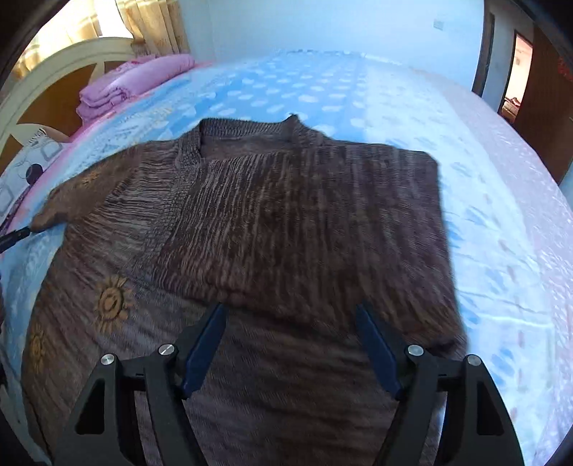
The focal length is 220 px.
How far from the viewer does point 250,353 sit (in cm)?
10.7

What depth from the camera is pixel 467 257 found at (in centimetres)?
13.5

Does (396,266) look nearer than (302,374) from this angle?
No

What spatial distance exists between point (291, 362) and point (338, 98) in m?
0.38

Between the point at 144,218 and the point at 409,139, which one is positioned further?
the point at 409,139

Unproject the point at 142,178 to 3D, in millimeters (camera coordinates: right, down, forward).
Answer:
(-179, -71, 227)

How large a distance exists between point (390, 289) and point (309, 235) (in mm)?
63

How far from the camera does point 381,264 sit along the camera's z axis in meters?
0.13

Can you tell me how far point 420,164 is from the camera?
17.4 cm

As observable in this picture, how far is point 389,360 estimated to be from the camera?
0.07m

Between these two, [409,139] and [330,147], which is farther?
[409,139]

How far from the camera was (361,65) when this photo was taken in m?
0.56

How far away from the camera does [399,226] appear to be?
147 millimetres

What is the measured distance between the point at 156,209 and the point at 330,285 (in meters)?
0.17

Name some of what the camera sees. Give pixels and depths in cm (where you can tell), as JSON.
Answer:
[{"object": "headboard", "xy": [71, 67]}, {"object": "bedspread", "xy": [359, 92], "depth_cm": 34.2}, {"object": "folded blanket", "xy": [132, 81]}, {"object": "sweater", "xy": [273, 229], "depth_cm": 15.4}]

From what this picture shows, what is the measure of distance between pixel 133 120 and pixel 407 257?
2.030ft

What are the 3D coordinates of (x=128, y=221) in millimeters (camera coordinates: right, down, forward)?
(-163, -15, 185)

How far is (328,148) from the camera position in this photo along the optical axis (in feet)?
0.64
